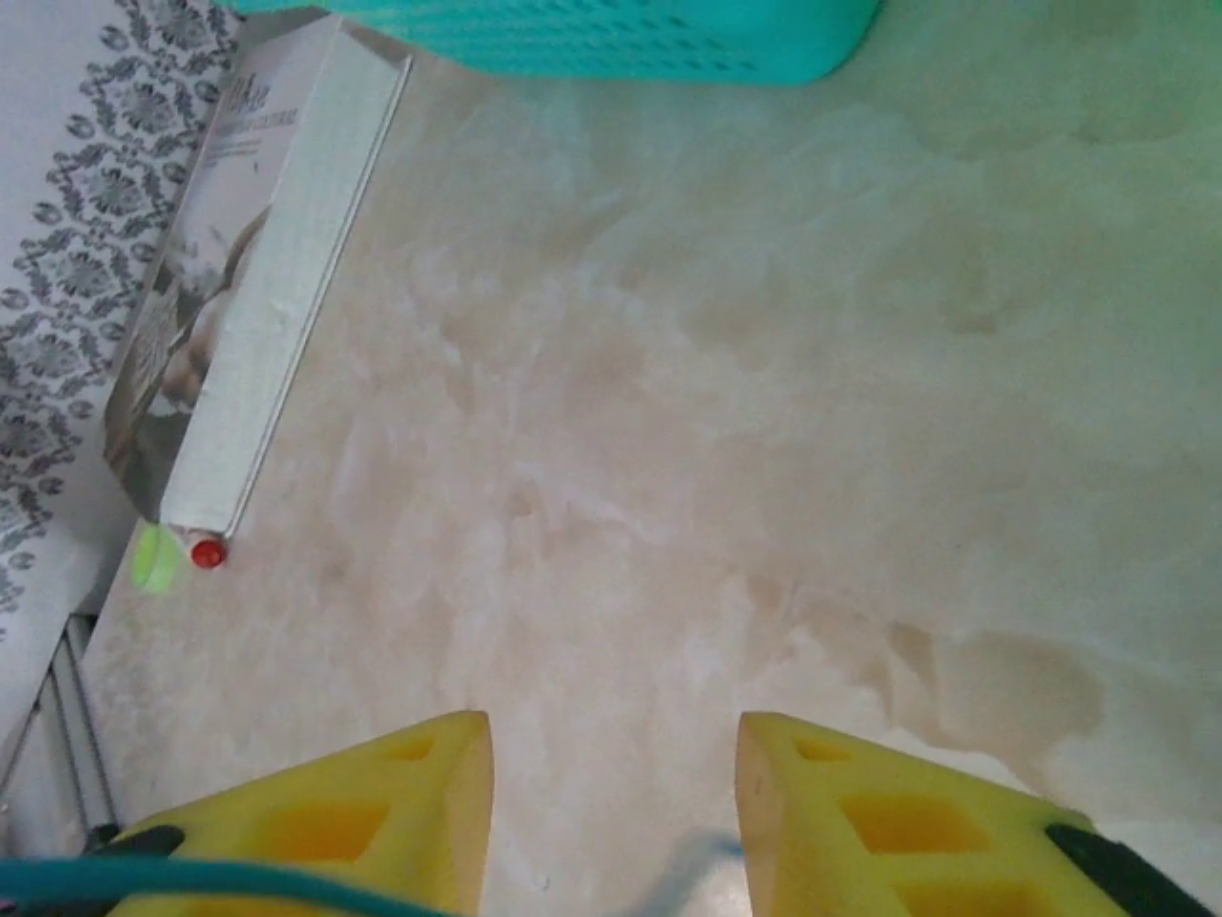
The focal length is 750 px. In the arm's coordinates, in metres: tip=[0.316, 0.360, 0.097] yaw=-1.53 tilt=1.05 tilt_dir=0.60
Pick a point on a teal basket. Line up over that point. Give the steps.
Teal basket: pixel (783, 42)
Spot straight below the gripper: (893, 751)
Gap right in the picture ≈ 0.010 m (as if seen from straight overhead; perspective puts the point's pixel left of the landing spot)
Gap up in the picture ≈ 0.162 m
Picture right, in the arm's axes = (cos(yaw), sin(yaw)) = (cos(-1.53), sin(-1.53)) = (0.041, -0.999)
Picture up, in the arm's axes = (-sin(yaw), cos(yaw)) = (0.999, 0.041)
Move = gap right * picture right + gap up * picture up = 0.010 * (0.041, -0.999) + 0.162 * (0.999, 0.041) = (0.162, -0.003) m
New position = tip + move = (0.316, 0.360) + (0.162, -0.003) = (0.478, 0.357) m
Distance to move = sqrt(0.162^2 + (-0.003)^2) = 0.162 m
Already lined up (within 0.02 m)? 0.162 >= 0.02, so no
